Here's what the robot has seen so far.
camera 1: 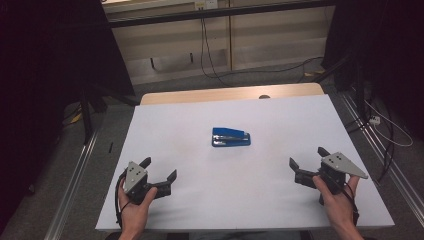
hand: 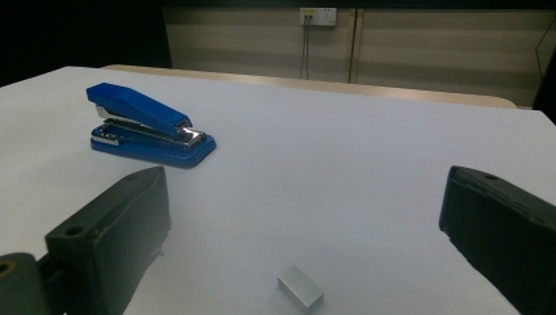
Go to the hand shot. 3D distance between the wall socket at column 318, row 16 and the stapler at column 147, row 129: 129.7 cm
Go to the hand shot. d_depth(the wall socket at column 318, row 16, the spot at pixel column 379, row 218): 115.6 cm
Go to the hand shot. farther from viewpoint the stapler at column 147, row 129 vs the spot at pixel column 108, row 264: The stapler at column 147, row 129
